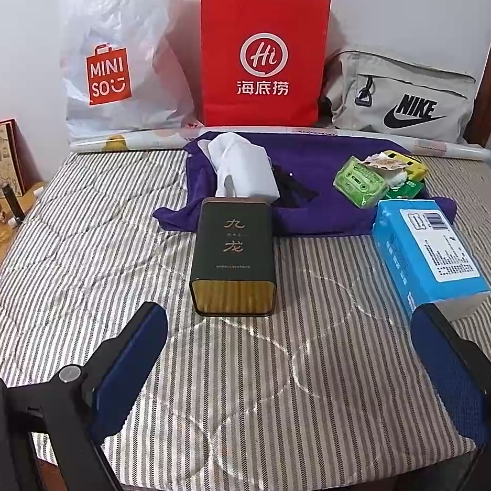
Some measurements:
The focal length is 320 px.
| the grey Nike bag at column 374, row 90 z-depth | 58.6 cm |
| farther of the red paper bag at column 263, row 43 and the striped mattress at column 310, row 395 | the red paper bag |
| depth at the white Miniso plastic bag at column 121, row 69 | 44.3 cm |
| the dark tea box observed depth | 28.2 cm |
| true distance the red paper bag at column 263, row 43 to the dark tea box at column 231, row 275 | 42.7 cm |
